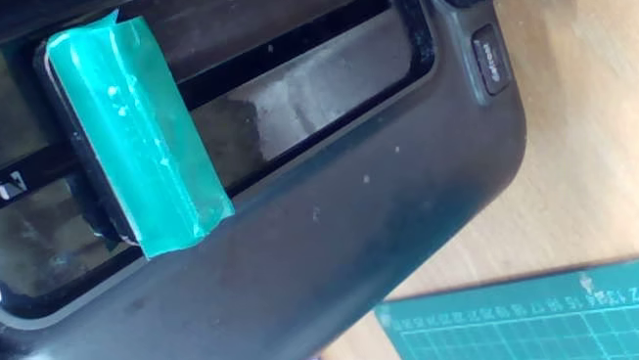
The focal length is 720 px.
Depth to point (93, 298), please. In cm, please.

The estimated depth of point (93, 298) from the camera is 19.2 cm.

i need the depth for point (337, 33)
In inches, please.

The depth of point (337, 33) is 9.4 in.

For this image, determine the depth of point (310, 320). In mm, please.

Point (310, 320) lies at roughly 237 mm from the camera.

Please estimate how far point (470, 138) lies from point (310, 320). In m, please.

The 3D distance between point (470, 138) and point (310, 320) comes to 0.097 m.

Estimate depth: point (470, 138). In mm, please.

Along the camera's viewing axis, point (470, 138) is 281 mm out.

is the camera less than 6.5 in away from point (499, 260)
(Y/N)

N.

